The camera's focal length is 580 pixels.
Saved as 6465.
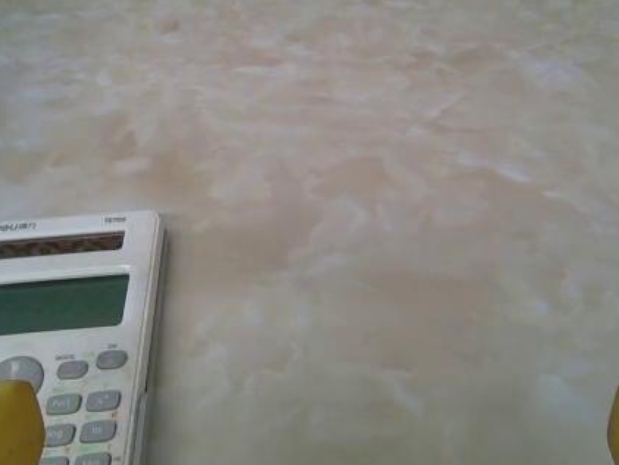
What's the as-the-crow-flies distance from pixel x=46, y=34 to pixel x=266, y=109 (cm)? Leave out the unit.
16.5
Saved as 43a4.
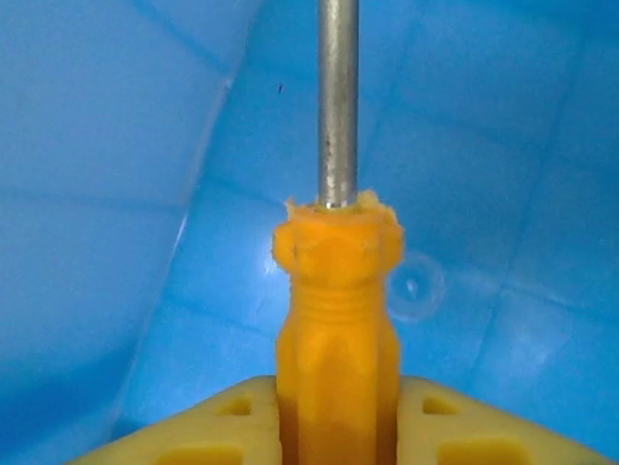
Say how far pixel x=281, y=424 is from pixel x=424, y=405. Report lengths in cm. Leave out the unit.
2.0
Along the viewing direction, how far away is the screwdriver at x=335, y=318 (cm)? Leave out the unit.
7.3
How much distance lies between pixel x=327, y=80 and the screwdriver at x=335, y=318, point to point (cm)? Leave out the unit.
3.1
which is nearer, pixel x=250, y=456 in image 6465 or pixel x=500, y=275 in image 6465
pixel x=250, y=456 in image 6465
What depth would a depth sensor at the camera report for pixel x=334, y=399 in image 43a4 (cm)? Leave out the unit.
7.4
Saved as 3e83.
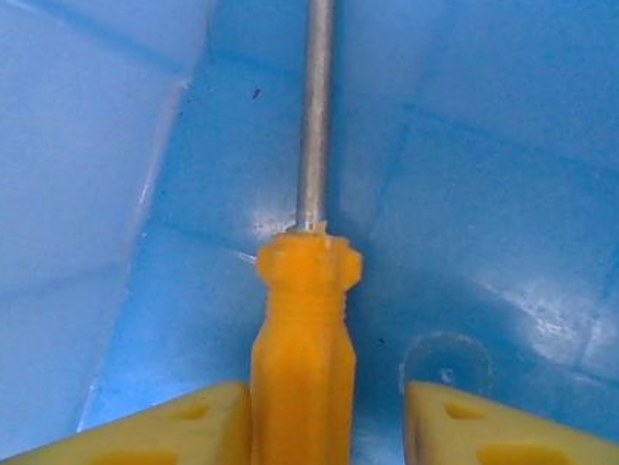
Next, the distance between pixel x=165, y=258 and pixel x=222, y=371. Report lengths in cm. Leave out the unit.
2.4
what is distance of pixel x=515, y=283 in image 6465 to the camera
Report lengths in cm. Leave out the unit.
22.1
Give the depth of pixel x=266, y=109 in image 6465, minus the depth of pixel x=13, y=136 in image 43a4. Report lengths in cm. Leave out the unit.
20.7
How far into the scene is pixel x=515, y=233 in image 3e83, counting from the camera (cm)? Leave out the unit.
10.0
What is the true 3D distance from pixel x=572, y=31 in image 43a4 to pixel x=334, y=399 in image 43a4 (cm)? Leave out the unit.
11.5
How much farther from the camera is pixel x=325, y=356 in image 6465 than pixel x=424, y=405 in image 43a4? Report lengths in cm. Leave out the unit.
12.0
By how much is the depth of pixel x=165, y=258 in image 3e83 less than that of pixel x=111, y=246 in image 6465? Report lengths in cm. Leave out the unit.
10.9
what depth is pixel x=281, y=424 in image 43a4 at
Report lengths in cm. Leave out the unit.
7.9
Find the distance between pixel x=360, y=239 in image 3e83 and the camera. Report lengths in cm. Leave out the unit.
10.5
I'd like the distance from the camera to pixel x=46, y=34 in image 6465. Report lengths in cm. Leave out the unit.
35.6
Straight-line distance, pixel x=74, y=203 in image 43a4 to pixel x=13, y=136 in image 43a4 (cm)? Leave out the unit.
2.3
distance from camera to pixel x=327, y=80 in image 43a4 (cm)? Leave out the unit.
7.5
